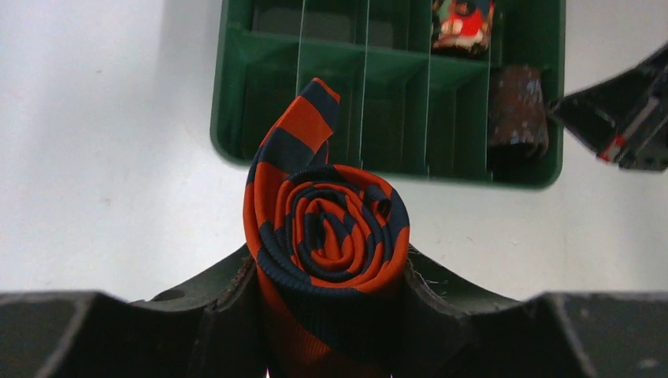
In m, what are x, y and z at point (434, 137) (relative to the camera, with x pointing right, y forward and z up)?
(0.105, 0.363, 0.056)

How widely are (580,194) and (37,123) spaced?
23.24 inches

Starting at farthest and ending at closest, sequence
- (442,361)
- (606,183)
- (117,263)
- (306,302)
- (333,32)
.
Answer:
(606,183) → (333,32) → (117,263) → (306,302) → (442,361)

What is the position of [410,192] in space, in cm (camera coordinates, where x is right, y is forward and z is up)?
(8.2, 37.3, -0.3)

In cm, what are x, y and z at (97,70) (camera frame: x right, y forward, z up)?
(-24.0, 33.6, 12.0)

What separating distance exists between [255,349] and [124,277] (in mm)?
304

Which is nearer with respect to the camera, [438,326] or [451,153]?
[438,326]

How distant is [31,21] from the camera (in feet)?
1.084

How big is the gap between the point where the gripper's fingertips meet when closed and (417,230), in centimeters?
24.2

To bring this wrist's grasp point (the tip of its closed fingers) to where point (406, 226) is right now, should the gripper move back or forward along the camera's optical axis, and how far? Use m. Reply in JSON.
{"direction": "back", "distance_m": 0.040}

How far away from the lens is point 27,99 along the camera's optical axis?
326 millimetres

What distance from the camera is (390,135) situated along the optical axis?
0.368 meters

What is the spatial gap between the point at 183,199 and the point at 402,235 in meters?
0.292

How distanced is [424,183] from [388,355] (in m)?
0.290

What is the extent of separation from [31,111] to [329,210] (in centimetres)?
37.1

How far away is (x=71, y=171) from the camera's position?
32.8 cm

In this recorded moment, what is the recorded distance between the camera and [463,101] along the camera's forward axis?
0.341m

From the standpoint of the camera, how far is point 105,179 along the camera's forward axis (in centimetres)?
33.2

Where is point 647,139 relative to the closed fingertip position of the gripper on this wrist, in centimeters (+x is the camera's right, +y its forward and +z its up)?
(20.9, 7.3, 5.1)

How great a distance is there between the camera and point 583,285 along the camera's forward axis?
0.394 meters

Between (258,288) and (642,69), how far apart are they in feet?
0.963

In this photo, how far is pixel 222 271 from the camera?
0.298 ft

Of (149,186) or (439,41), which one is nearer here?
(439,41)

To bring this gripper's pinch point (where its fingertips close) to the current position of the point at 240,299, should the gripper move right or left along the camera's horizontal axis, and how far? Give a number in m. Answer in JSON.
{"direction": "left", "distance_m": 0.020}

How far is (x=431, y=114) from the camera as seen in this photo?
0.367 meters

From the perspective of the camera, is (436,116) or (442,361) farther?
(436,116)

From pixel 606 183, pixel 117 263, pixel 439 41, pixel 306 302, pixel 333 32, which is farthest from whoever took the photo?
pixel 606 183
